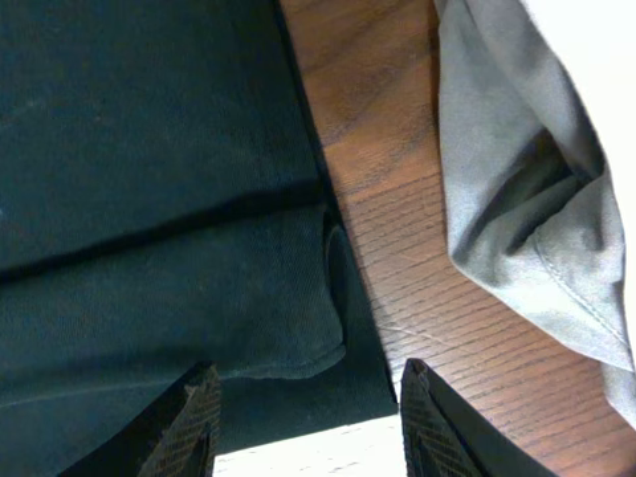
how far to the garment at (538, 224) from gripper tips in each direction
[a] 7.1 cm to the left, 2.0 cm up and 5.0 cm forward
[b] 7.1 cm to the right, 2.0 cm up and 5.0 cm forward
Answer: [b]
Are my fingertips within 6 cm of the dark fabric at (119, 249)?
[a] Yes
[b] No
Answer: [b]
